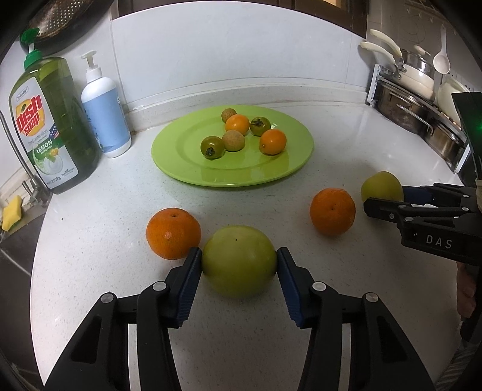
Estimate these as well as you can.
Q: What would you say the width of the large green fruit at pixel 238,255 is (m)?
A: Close to 0.043m.
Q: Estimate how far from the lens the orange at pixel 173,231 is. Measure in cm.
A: Depth: 12.1cm.
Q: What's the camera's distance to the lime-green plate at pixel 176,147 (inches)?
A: Approximately 9.1in.
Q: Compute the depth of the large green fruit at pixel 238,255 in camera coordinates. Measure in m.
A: It's roughly 0.097m from the lens.
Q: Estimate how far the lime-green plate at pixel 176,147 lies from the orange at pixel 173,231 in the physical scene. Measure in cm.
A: That's roughly 15.2cm.
